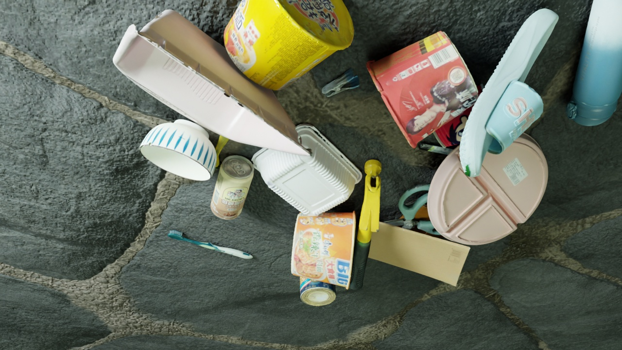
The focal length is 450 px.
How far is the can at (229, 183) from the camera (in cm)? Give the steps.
Edge pixels: (242, 156), (220, 218)
True size: about 11.7 cm
Apparent size = sqrt((242 - 220)^2 + (218 - 156)^2) = 66 px
Depth = focal length * true size / apparent size = 450 * 11.7 / 66 = 79.8 cm
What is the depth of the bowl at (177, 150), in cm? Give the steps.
Edge pixels: (139, 150), (215, 150)
True size: about 11.9 cm
Apparent size = 215 - 139 = 76 px
Depth = focal length * true size / apparent size = 450 * 11.9 / 76 = 70.5 cm
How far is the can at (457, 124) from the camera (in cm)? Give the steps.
Edge pixels: (482, 89), (436, 138)
True size: about 10.5 cm
Apparent size = sqrt((482 - 436)^2 + (138 - 89)^2) = 67 px
Depth = focal length * true size / apparent size = 450 * 10.5 / 67 = 70.5 cm
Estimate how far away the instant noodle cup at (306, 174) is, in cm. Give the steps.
Edge pixels: (263, 148), (328, 210)
True size: about 15.7 cm
Apparent size = sqrt((328 - 263)^2 + (210 - 148)^2) = 90 px
Depth = focal length * true size / apparent size = 450 * 15.7 / 90 = 78.5 cm
